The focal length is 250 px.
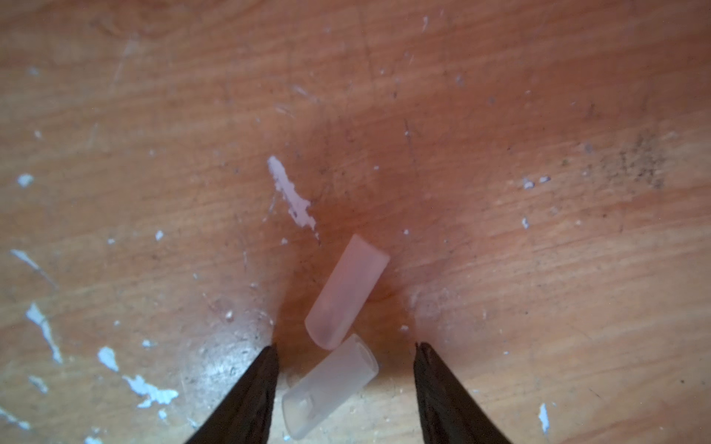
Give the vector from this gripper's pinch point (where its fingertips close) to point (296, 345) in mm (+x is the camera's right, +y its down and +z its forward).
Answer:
(-21, -3, 3)

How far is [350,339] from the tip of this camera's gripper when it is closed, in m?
0.007

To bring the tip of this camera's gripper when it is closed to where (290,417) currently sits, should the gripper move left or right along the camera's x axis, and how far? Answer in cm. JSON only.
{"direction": "left", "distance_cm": 2.4}

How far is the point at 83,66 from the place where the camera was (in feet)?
0.276

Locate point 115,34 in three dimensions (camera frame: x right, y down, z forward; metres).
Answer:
(-0.078, -0.057, 0.084)

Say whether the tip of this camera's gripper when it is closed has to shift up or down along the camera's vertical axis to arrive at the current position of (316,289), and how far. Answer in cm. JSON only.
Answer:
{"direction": "up", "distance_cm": 2.4}

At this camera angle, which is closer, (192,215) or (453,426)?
(453,426)

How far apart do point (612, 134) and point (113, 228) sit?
7.54 inches

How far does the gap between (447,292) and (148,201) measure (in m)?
0.118

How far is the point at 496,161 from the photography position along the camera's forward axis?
3.76 inches

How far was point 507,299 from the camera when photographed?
0.334 feet

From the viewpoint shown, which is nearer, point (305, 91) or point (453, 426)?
point (453, 426)

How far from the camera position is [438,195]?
3.77 inches

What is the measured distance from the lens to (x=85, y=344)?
9.4 cm

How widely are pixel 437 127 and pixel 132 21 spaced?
0.111m

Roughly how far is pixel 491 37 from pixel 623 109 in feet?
0.194

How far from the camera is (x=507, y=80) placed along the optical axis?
0.092 meters

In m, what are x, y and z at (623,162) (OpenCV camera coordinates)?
(0.109, -0.020, 0.098)

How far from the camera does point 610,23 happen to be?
9.2cm

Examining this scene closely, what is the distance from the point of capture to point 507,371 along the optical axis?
4.14 inches

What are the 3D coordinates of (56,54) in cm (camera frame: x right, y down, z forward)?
(-9.8, -5.1, 8.3)

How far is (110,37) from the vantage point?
0.084m

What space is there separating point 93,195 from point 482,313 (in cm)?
15.3

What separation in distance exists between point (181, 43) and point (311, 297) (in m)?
0.095
